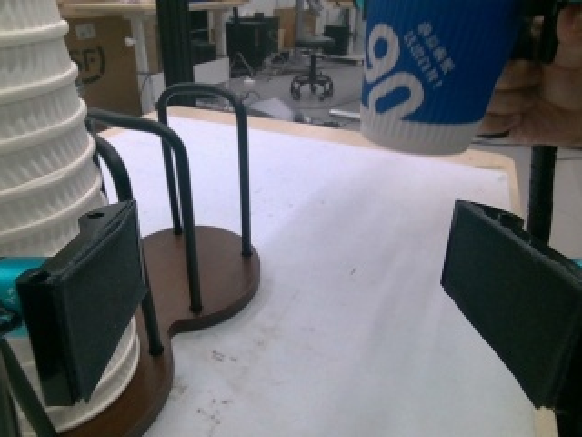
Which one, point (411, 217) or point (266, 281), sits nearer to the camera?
point (266, 281)

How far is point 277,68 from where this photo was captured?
12.253 feet

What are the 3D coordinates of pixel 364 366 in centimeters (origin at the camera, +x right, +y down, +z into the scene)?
(4.2, 8.5, 23.0)

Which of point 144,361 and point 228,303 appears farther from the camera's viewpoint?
point 228,303

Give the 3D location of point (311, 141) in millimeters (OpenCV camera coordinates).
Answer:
(28, -107, 551)

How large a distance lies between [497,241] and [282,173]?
0.376m

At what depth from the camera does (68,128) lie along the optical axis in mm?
131

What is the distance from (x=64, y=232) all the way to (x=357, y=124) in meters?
2.749

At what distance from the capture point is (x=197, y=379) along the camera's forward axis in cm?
21.5

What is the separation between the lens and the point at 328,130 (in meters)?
0.620

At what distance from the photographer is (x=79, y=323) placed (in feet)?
0.225

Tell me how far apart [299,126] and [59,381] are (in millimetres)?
600

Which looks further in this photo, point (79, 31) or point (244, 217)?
point (79, 31)

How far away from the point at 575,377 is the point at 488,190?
1.336 feet

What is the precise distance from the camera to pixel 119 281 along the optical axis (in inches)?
3.37

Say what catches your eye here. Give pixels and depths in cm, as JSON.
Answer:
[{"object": "single cup", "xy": [433, 73], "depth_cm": 17.4}]

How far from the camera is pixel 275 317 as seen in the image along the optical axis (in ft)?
0.850

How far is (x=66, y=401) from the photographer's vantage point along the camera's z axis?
68 mm
